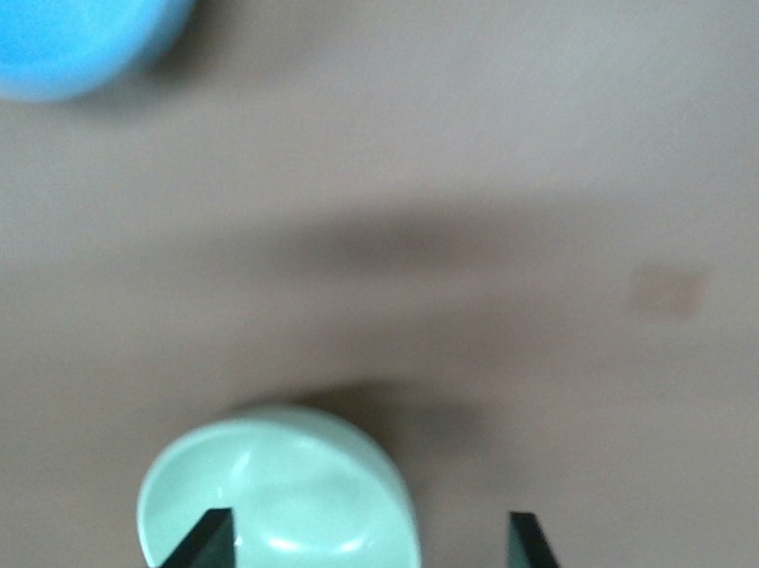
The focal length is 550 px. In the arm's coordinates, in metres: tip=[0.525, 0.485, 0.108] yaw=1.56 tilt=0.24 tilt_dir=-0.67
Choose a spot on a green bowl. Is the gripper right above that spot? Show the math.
Green bowl: pixel (328, 547)
Spot straight below the gripper: (419, 384)
Gap right in the picture ~ -0.046 m
Gap up in the picture ~ -0.087 m
Picture right, in the arm's axes = (cos(yaw), sin(yaw)) = (cos(1.56), sin(1.56)) = (0.011, 1.000)
Picture up, in the arm's axes = (-sin(yaw), cos(yaw)) = (-1.000, 0.011)
Move = gap right * picture right + gap up * picture up = -0.046 * (0.011, 1.000) + (-0.087) * (-1.000, 0.011) = (0.086, -0.047) m
New position = tip + move = (0.525, 0.485) + (0.086, -0.047) = (0.611, 0.438) m
Length of the move = sqrt(0.086**2 + (-0.047)**2) = 0.098 m
Lined up (within 0.02 m)? 0.098 >= 0.02, so no
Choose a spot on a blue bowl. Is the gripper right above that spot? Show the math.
Blue bowl: pixel (30, 45)
Spot straight below the gripper: (419, 384)
Gap right in the picture ~ -0.153 m
Gap up in the picture ~ 0.151 m
Picture right, in the arm's axes = (cos(yaw), sin(yaw)) = (cos(1.56), sin(1.56)) = (0.011, 1.000)
Picture up, in the arm's axes = (-sin(yaw), cos(yaw)) = (-1.000, 0.011)
Move = gap right * picture right + gap up * picture up = -0.153 * (0.011, 1.000) + 0.151 * (-1.000, 0.011) = (-0.153, -0.151) m
New position = tip + move = (0.525, 0.485) + (-0.153, -0.151) = (0.372, 0.334) m
Length of the move = sqrt((-0.153)**2 + (-0.151)**2) = 0.215 m
Lined up (within 0.02 m)? 0.215 >= 0.02, so no
